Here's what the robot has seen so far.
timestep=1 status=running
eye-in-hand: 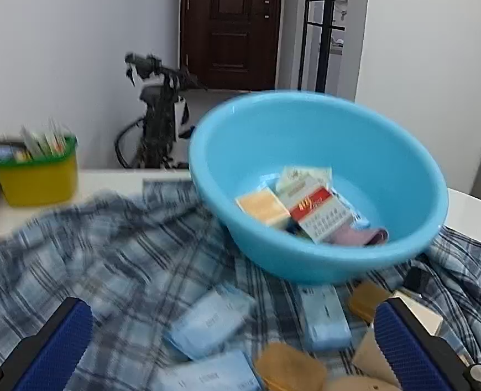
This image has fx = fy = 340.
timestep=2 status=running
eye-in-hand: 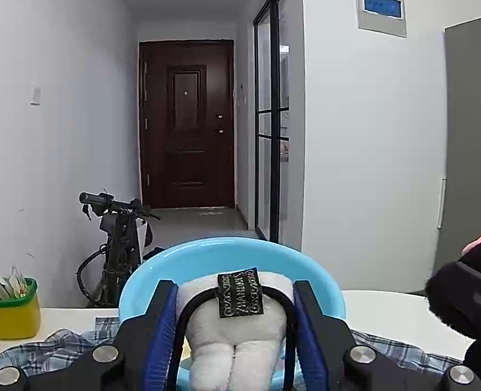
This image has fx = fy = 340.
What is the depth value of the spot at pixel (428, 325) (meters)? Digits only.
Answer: 0.562
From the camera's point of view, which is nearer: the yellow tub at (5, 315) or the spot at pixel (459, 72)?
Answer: yellow tub at (5, 315)
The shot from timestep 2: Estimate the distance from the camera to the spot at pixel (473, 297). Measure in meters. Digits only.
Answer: 0.111
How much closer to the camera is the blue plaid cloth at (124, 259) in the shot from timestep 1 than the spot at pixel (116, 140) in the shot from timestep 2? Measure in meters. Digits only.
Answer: 2.518
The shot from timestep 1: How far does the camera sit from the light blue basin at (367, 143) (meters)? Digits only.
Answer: 0.471
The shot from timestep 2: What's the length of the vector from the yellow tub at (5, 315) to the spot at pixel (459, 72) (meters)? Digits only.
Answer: 2.235
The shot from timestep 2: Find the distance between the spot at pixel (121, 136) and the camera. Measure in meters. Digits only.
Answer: 3.138
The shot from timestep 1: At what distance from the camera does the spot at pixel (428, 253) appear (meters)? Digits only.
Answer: 0.396
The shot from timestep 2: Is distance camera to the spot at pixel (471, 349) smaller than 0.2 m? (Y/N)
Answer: Y
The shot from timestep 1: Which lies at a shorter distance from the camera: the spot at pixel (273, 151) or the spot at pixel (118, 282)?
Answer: spot at pixel (118, 282)
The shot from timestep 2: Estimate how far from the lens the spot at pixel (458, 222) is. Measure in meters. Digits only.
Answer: 1.717
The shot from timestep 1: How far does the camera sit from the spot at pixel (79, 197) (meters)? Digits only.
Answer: 0.521
